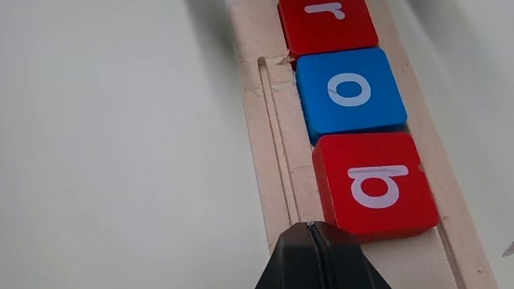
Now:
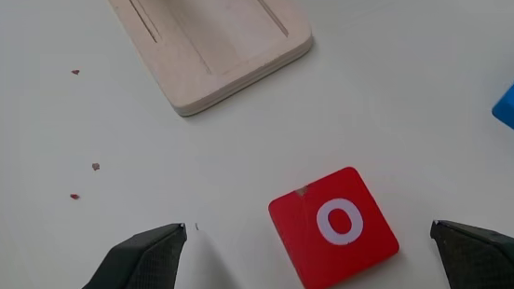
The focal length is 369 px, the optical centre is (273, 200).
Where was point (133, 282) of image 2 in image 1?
on the gripper
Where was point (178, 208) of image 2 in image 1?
out of view
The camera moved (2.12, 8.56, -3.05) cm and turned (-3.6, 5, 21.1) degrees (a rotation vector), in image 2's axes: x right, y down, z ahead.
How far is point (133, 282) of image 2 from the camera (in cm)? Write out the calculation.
Match in image 1: it moves with the camera, so can't triangulate
Estimated depth ≈ 6.7 cm
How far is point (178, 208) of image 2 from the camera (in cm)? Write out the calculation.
Match in image 1: out of view, so can't triangulate
Estimated depth ≈ 11.2 cm
